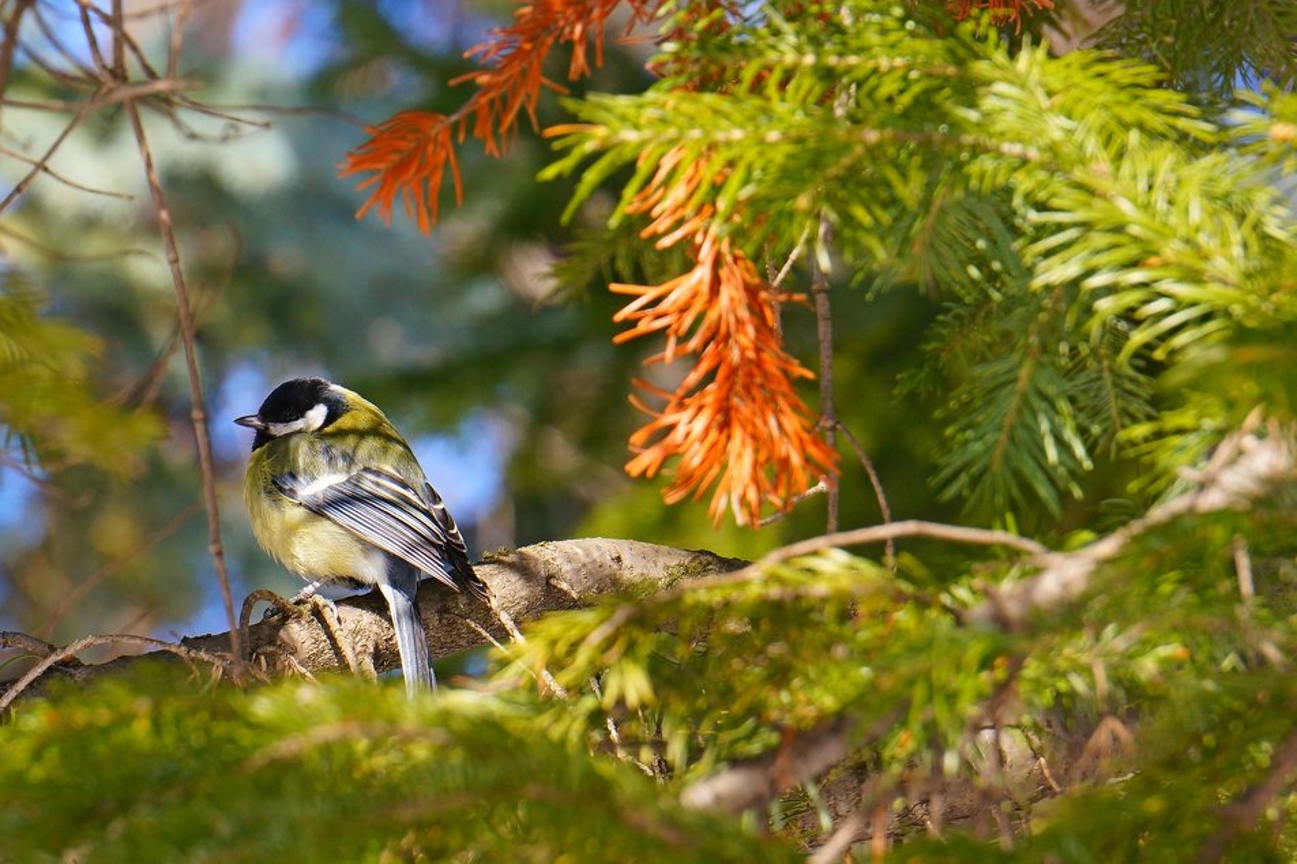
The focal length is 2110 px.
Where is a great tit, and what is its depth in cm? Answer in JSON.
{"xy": [350, 507], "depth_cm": 78.1}
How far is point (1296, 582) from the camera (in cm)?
44.5
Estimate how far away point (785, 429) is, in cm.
47.0
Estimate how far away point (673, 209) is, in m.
0.47
